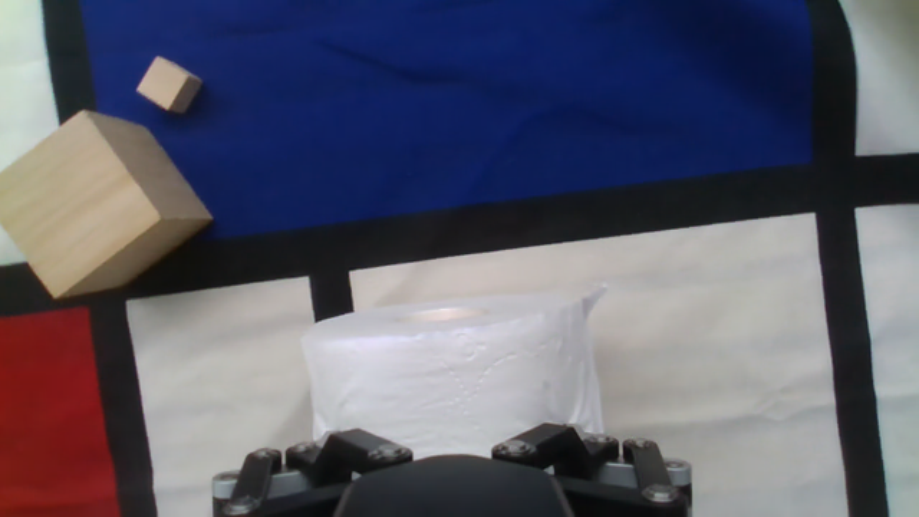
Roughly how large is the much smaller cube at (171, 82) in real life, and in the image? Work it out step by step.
Physical size ≈ 2.2 cm
Edge pixels: (157, 106), (180, 68)
Size in pixels = sqrt((180 - 157)^2 + (106 - 68)^2) = 44 px
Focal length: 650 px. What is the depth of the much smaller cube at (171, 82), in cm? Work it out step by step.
Distance from the camera = focal length * physical size / size in pixels = 650 * 2.2 / 44 = 32.5 cm
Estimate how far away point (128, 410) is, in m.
0.345
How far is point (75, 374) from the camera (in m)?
0.345
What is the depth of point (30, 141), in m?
0.342
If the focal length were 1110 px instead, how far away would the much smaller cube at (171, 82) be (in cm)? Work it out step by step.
Distance from the camera = focal length * physical size / size in pixels = 1110 * 2.2 / 44 = 55.5 cm
